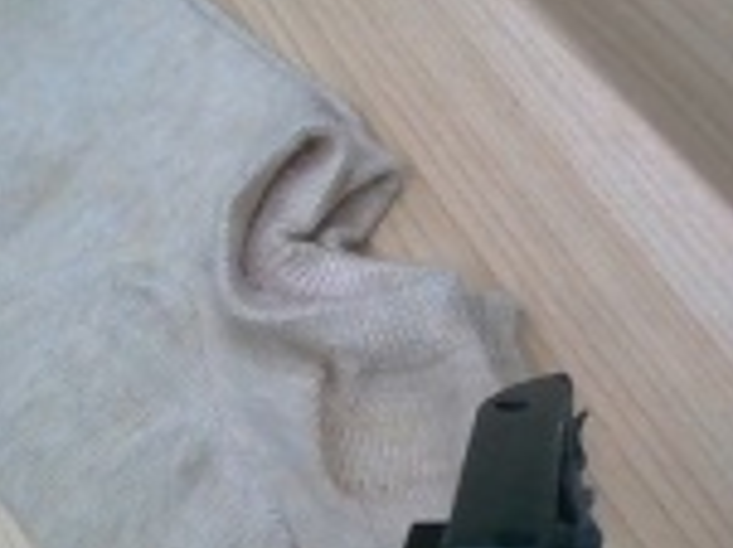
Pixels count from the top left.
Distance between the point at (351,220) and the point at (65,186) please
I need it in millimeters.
55 millimeters
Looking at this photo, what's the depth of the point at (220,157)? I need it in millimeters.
206 millimeters
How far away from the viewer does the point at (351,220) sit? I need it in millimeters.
193 millimeters
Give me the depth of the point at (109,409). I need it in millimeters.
189 millimeters
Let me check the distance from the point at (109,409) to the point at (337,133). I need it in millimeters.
61 millimeters
